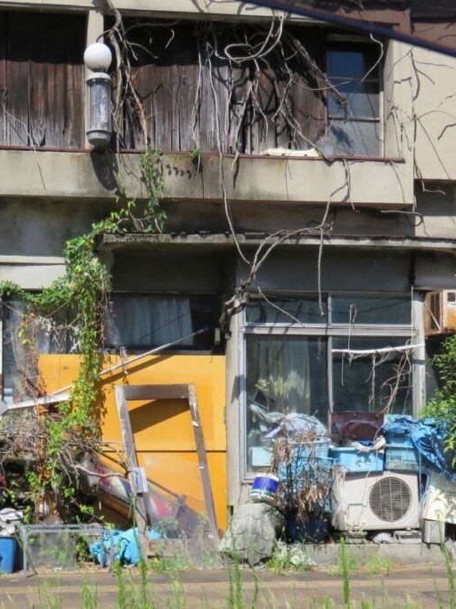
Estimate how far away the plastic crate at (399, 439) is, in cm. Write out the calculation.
Edges: (385, 439), (409, 440)
Actual size ≈ 30.6 cm
Size in the image = √((409 - 385)² + (440 - 439)²) = 24 px
Focal length ≈ 970 px
Depth = focal length · actual size / size in the image = 970 · 30.6 / 24 = 1236.8 cm
